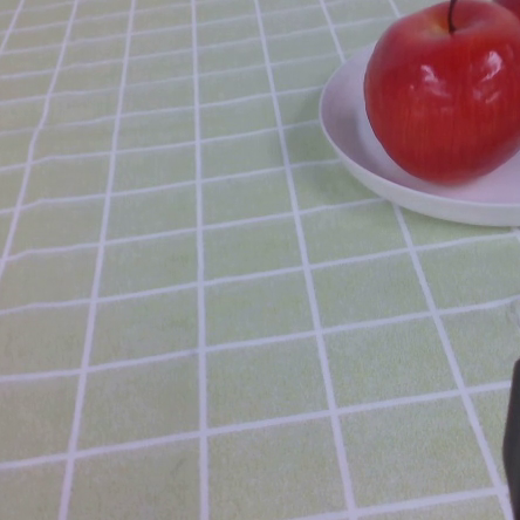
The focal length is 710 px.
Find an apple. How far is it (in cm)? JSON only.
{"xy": [455, 72], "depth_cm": 29.9}
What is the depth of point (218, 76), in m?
0.47
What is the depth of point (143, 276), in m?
0.33
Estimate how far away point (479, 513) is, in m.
0.23
